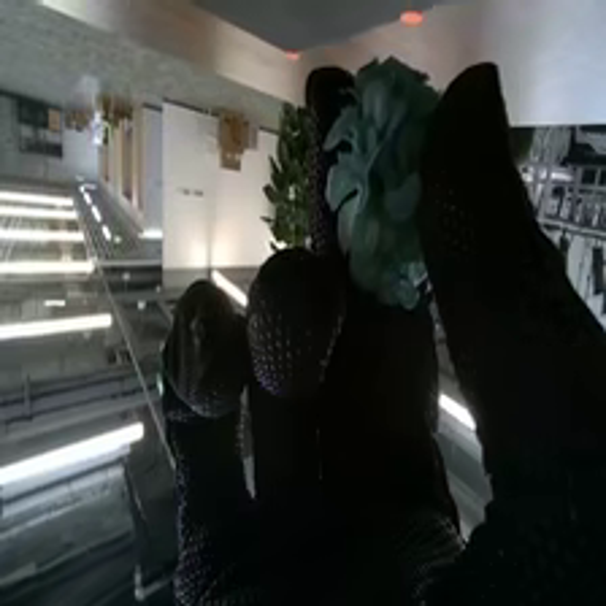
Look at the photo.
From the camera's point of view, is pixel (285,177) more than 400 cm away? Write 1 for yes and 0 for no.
0
